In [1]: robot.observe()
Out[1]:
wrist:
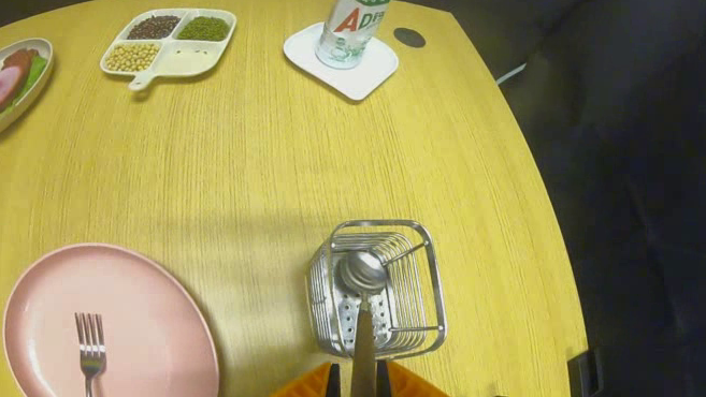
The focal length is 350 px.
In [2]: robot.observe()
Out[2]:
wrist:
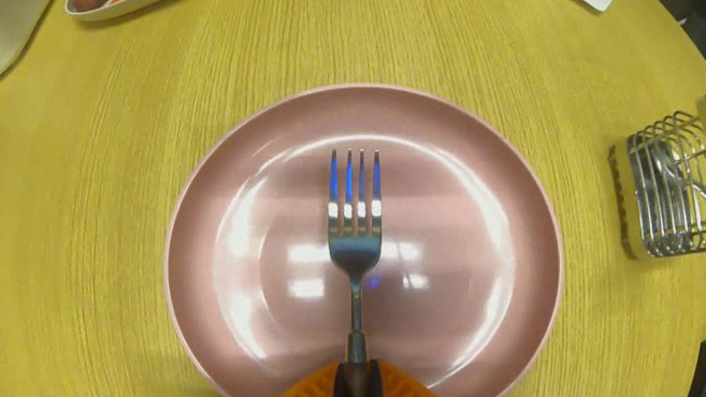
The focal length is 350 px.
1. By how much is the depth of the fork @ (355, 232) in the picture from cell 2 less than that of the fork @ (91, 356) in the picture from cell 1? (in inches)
1.3 in
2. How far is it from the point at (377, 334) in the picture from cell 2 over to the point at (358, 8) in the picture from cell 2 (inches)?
~10.0 in
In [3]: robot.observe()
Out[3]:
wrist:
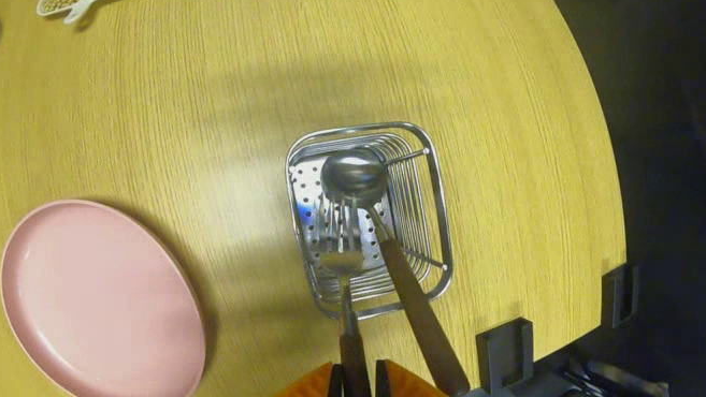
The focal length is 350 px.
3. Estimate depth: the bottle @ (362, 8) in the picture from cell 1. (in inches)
~12.7 in
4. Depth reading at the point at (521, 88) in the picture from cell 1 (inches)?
~25.7 in
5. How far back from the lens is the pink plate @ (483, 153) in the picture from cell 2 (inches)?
~7.0 in
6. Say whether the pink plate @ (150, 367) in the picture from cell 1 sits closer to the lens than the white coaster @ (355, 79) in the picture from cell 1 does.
yes
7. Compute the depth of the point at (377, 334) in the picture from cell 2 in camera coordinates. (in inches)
~6.1 in
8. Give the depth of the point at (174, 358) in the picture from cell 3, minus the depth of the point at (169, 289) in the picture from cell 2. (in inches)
3.7 in
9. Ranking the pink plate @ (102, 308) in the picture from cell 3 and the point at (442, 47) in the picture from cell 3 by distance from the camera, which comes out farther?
the point at (442, 47) in the picture from cell 3
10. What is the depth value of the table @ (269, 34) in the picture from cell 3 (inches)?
~10.1 in
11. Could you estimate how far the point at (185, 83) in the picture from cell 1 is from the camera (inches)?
~13.6 in
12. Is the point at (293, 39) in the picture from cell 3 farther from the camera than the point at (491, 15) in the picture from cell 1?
no
